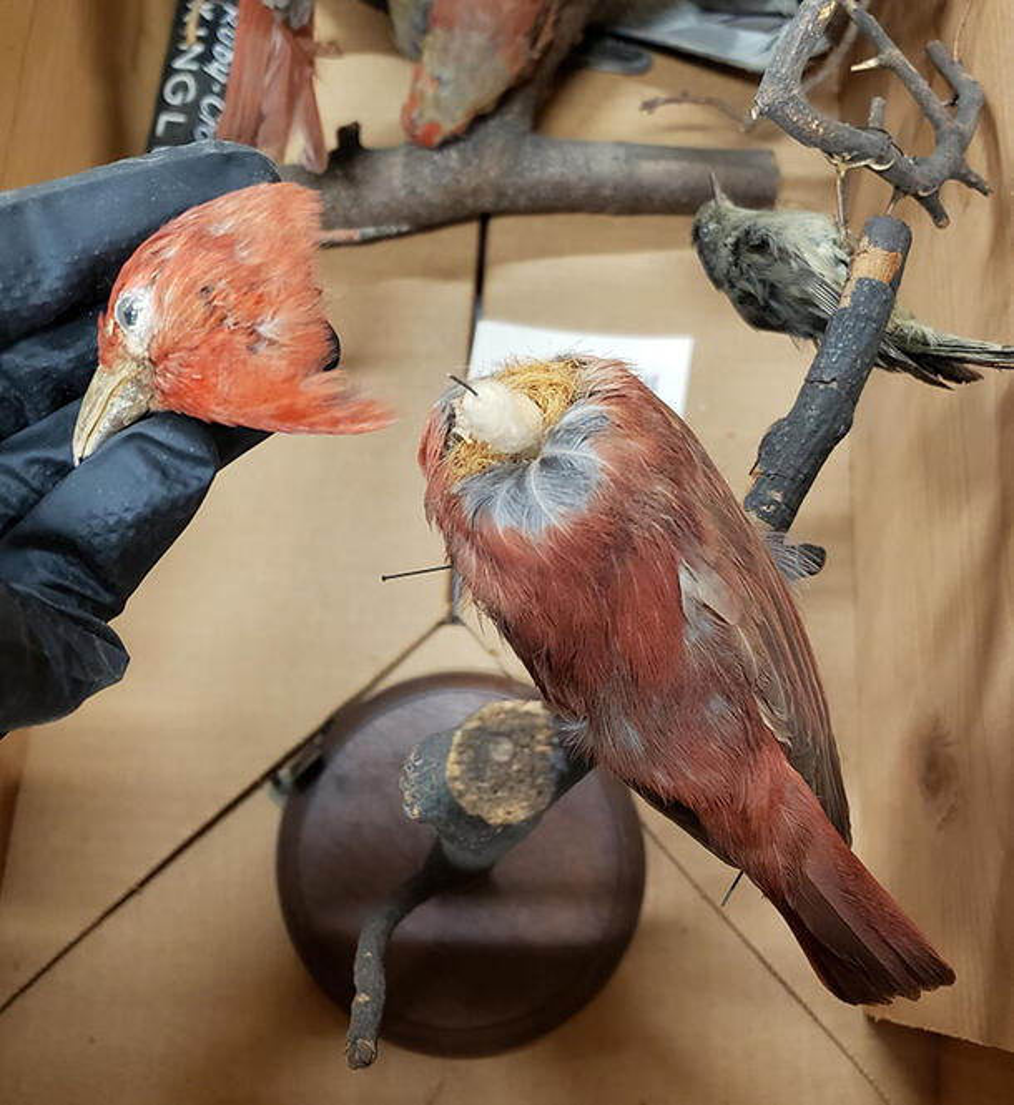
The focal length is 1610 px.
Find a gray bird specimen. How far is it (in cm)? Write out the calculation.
Pixel: (812, 284)
Edge pixels: (695, 221), (1008, 368)
Size in the image = sqrt((1008 - 695)^2 + (368 - 221)^2) = 346 px
True size: about 9.8 cm
Depth = focal length * true size / size in the image = 1610 * 9.8 / 346 = 45.6 cm
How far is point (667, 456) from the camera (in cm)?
31.6
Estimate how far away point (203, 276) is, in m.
0.341
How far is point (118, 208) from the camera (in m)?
0.375
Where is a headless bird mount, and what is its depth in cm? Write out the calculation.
Pixel: (664, 642)
Edge pixels: (489, 383), (903, 996)
Size in the image = sqrt((903 - 489)^2 + (996 - 383)^2) = 740 px
True size: about 14.4 cm
Depth = focal length * true size / size in the image = 1610 * 14.4 / 740 = 31.3 cm
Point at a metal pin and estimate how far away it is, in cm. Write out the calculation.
Pixel: (414, 572)
Edge pixels: (381, 579), (451, 565)
Size in the image = sqrt((451 - 381)^2 + (579 - 565)^2) = 71 px
True size: about 1.6 cm
Depth = focal length * true size / size in the image = 1610 * 1.6 / 71 = 36.3 cm
